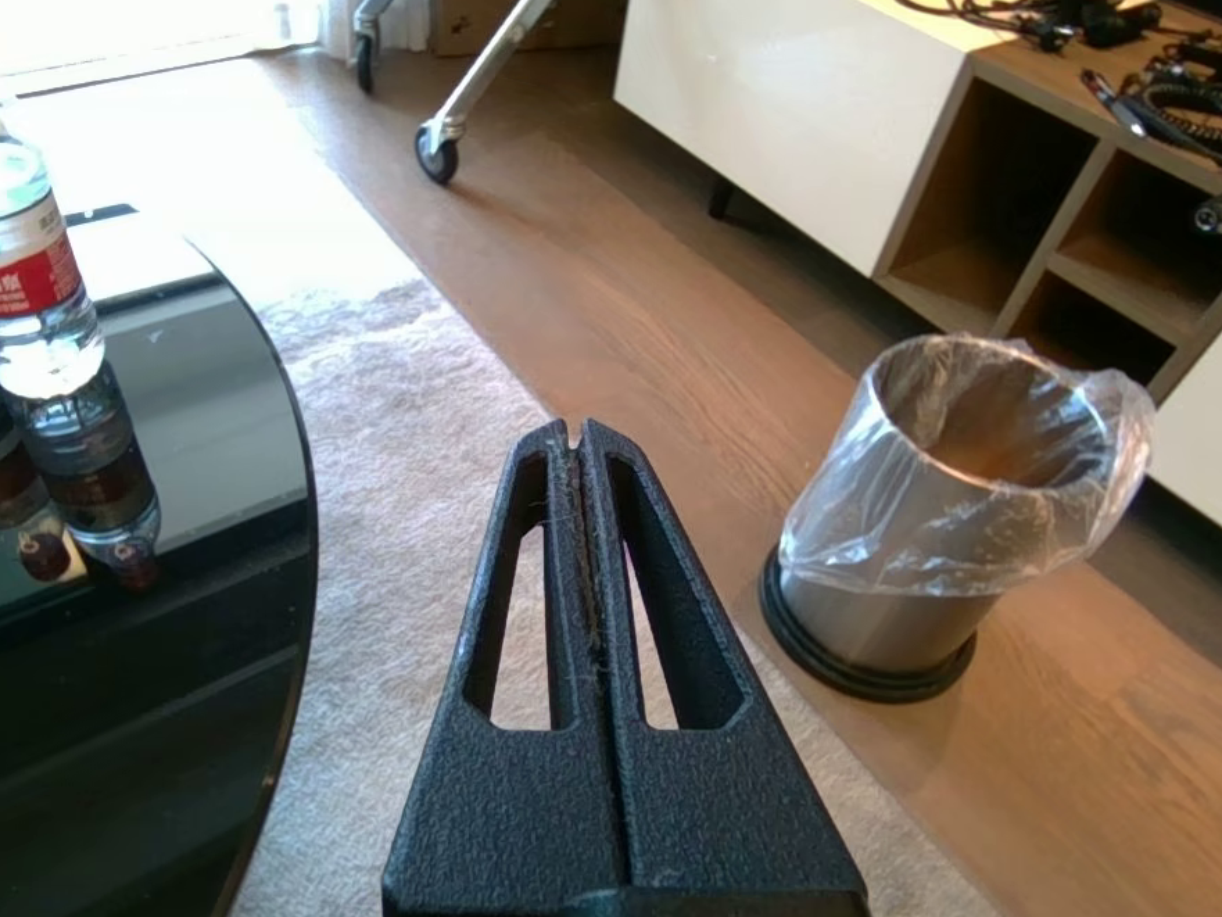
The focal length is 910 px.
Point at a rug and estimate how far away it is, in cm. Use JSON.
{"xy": [418, 405], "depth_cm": 116.9}
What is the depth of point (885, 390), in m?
0.823
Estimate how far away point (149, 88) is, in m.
1.722
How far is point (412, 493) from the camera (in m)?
1.069
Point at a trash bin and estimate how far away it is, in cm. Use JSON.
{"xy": [997, 523], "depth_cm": 70.0}
